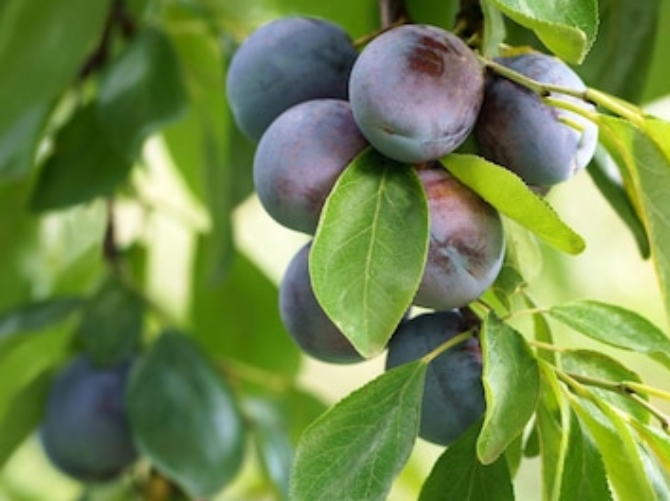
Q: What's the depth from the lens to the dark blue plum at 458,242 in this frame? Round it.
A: Somewhere near 57 cm.
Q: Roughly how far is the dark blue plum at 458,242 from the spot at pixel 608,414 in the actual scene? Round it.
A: I'd say 6 cm.
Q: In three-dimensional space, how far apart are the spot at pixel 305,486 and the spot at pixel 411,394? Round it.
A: roughly 4 cm
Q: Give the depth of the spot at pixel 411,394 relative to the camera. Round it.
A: I'd estimate 59 cm.
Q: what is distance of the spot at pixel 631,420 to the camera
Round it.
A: Maybe 59 cm.
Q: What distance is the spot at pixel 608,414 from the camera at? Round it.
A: Roughly 59 cm.
